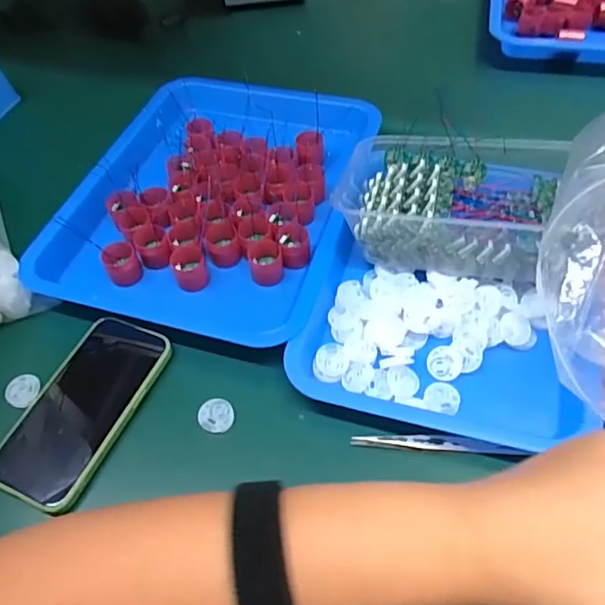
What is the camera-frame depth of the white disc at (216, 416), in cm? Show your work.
Edges: (197, 416), (235, 416)
Actual size parallel to the image plane ≈ 2.9 cm
Apparent size = 235 - 197 = 38 px
Focal length ≈ 530 px
Depth = focal length · actual size / apparent size = 530 · 2.9 / 38 = 40.4 cm
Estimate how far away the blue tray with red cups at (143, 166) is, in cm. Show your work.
Edges: (27, 247), (307, 318)
Actual size parallel to the image plane ≈ 27.9 cm
Apparent size = √((307 - 27)² + (318 - 247)²) = 289 px
Depth = focal length · actual size / apparent size = 530 · 27.9 / 289 = 51.2 cm
